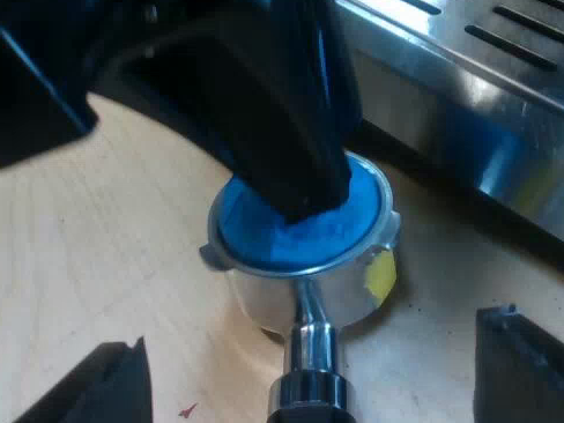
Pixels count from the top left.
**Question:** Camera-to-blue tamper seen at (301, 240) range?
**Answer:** 20.8 cm

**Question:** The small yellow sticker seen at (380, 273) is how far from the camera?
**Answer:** 21.7 cm

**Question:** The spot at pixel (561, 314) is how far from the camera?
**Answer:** 23.4 cm

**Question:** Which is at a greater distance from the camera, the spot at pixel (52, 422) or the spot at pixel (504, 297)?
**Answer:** the spot at pixel (504, 297)

